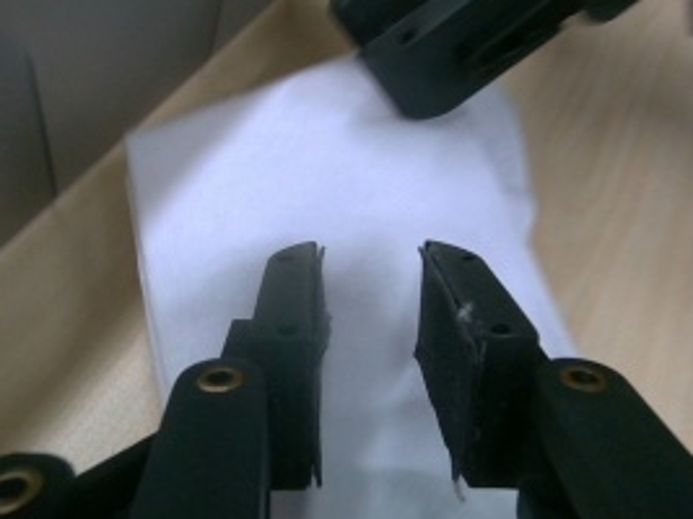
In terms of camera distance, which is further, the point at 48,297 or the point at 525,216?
the point at 525,216

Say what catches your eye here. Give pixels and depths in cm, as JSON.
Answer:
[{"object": "cloth", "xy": [338, 203], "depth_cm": 11.1}]

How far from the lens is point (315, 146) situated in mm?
115

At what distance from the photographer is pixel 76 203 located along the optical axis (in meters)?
0.125

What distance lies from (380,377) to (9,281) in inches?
3.11

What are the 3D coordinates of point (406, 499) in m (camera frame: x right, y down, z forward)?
(0.010, 0.040, 0.095)

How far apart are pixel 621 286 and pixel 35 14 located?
0.161 metres

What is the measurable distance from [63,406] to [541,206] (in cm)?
13.9

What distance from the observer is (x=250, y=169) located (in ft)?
0.358

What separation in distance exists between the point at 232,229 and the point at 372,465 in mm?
49

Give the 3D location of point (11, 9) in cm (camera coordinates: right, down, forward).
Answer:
(-4.5, -3.4, 7.3)

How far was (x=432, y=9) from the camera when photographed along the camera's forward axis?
11.2 cm

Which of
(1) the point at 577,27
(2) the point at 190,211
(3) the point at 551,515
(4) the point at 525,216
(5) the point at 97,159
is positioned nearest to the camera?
(3) the point at 551,515

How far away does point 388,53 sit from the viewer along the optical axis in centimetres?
11.1

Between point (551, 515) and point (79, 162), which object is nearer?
point (551, 515)

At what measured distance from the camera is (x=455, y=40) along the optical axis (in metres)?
0.111

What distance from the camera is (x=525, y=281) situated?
133 millimetres

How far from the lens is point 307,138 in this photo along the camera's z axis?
11.5cm
